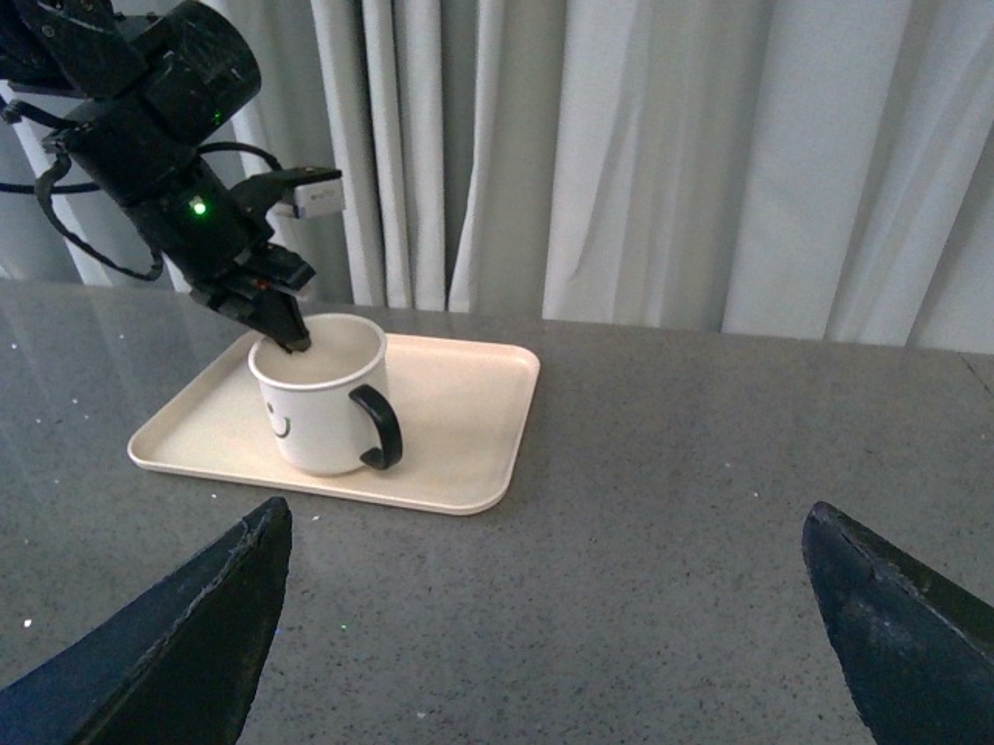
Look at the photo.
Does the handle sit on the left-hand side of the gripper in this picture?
yes
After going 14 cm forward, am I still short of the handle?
yes
